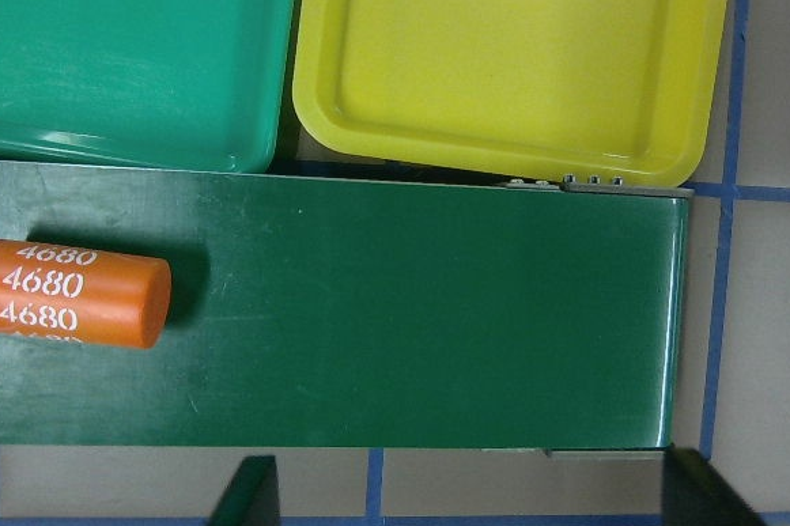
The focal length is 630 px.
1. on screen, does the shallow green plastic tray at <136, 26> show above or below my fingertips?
Above.
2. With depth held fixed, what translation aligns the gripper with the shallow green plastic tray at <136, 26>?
18.6 cm left; 16.1 cm up.
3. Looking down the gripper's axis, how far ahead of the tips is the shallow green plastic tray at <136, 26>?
24.6 cm.
